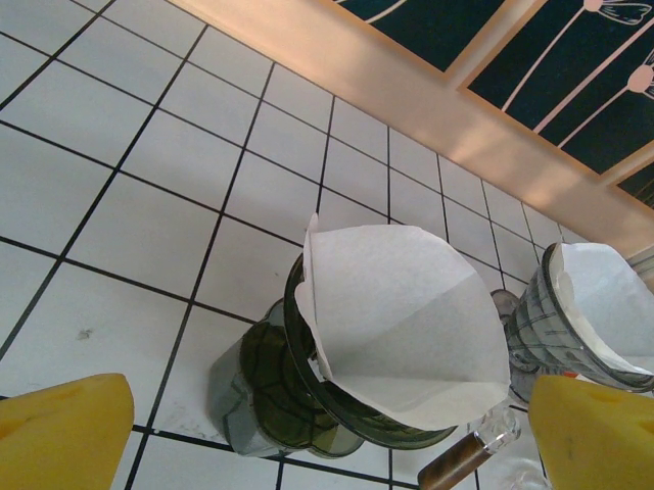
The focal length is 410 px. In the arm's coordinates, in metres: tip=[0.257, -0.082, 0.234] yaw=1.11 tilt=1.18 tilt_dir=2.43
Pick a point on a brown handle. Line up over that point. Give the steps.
Brown handle: at (466, 454)
Where the gripper would land: below the picture
Gap right in the picture ≈ 0.204 m
Gap up in the picture ≈ 0.028 m
Picture right, in the arm's axes = (cos(yaw), sin(yaw)) = (cos(1.11), sin(1.11)) = (0.445, 0.896)
Picture up, in the arm's axes = (-sin(yaw), cos(yaw)) = (-0.896, 0.445)
Move = gap right × picture right + gap up × picture up = 0.204 × (0.445, 0.896) + 0.028 × (-0.896, 0.445) = (0.066, 0.195) m
Target = tip + move = (0.257, -0.082) + (0.066, 0.195) = (0.323, 0.113) m
Distance to move = √(0.066² + 0.195²) = 0.206 m
Lined up before the move (within 0.02 m)? 0.206 ≥ 0.02, so no
